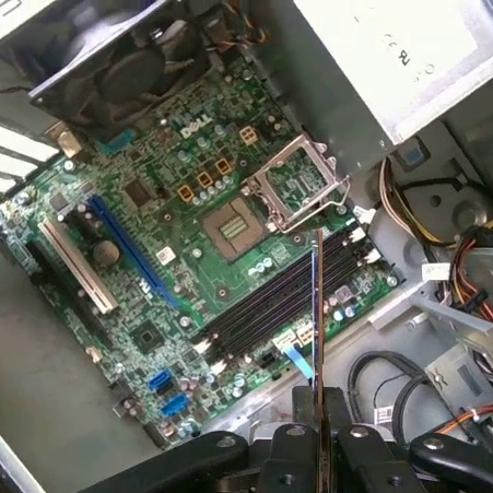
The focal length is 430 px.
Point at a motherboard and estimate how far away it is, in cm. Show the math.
Location: (164, 243)
Edge pixels: (76, 337), (331, 159)
Size in pixels = √((331 − 76)² + (337 − 159)²) = 311 px
Physical size ≈ 24.7 cm
Distance from the camera = focal length × physical size ÷ size in pixels = 430 × 24.7 ÷ 311 = 34.2 cm
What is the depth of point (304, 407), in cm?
15.0
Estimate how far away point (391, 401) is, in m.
0.37
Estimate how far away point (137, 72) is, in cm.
24.4
